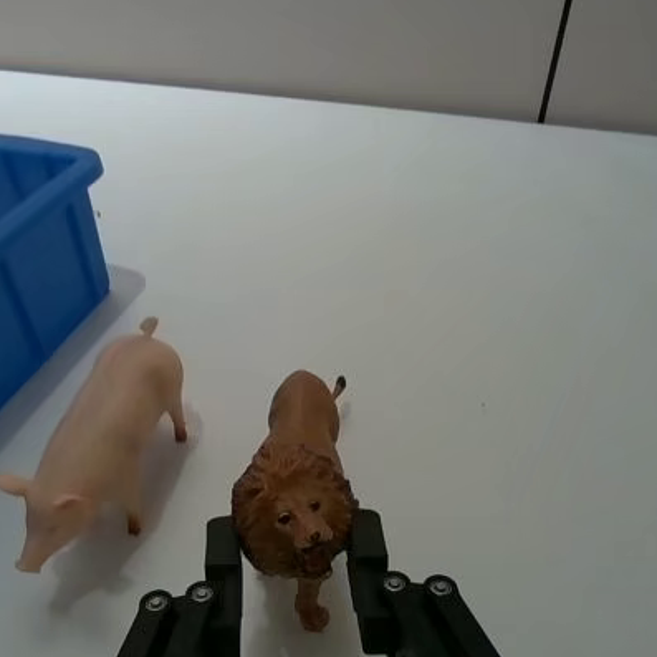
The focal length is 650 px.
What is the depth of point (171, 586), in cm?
21.6
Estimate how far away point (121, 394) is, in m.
0.219
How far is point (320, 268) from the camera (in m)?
0.345
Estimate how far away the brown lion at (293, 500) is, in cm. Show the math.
Actual size ≈ 5.7 cm
Opposite edges: (275, 576), (324, 380)
Size in the image = √((324 - 275)² + (576 - 380)²) = 202 px
Distance = focal length × actual size / size in the image = 650 × 5.7 / 202 = 18.3 cm
